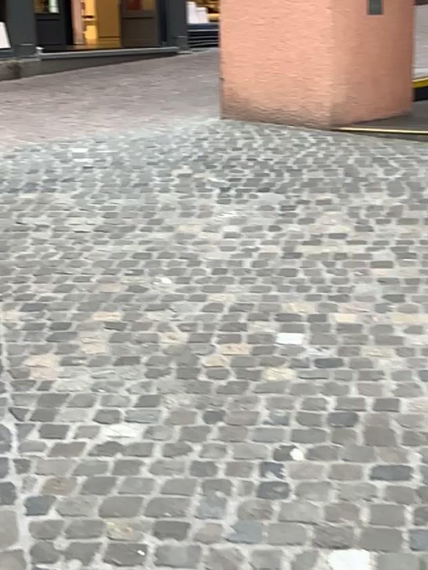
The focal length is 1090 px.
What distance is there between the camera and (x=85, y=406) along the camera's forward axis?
3.37 metres

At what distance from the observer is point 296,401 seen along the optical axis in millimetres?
3332

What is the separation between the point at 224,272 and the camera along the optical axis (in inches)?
176

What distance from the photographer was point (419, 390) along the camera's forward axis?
3.36m

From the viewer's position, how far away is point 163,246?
4.83m
